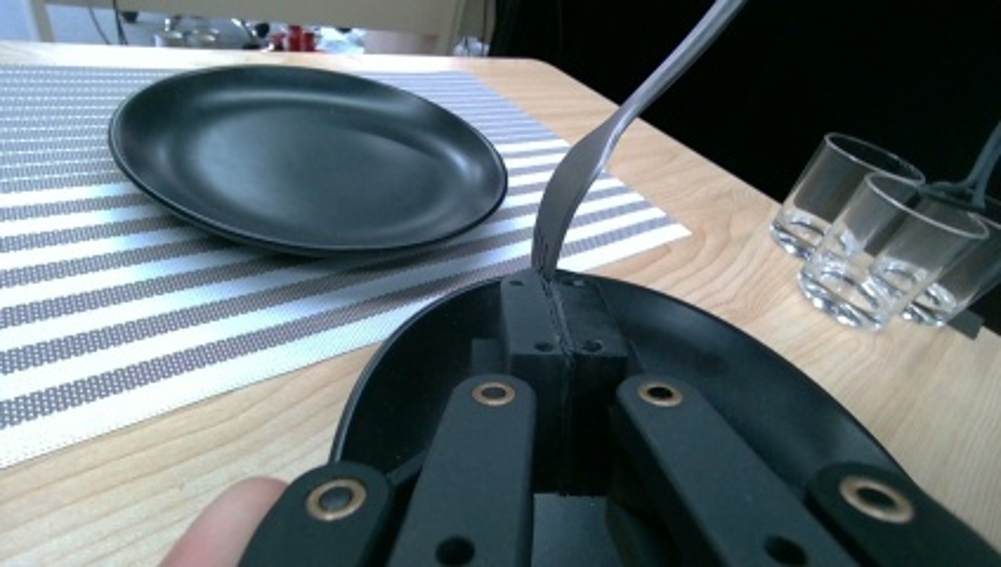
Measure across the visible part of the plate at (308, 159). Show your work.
Physical span ~ 20.5 cm
Edges: (116, 160), (501, 160)
Span in pixels = 501 - 116 = 385 px
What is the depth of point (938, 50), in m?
0.842
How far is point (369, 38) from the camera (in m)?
2.235
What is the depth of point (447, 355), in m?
0.194
